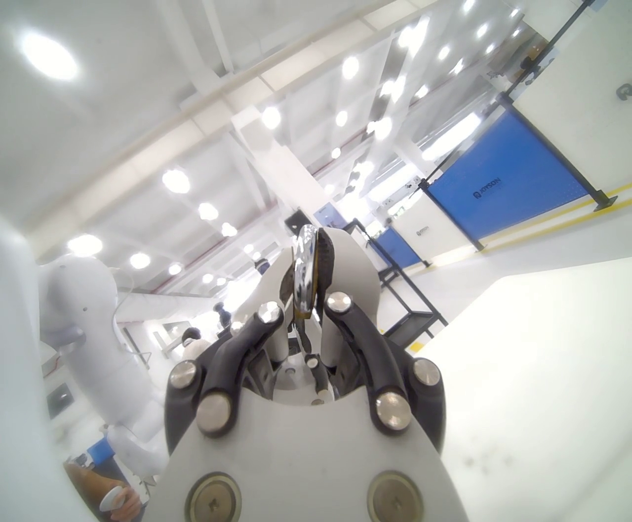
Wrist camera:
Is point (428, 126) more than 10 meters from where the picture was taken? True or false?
False
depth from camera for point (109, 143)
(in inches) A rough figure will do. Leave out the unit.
117
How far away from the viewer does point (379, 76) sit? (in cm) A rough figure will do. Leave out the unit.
439
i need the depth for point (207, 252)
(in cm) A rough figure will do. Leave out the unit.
579
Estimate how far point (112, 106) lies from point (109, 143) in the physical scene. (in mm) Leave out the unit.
519
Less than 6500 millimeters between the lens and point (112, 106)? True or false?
True
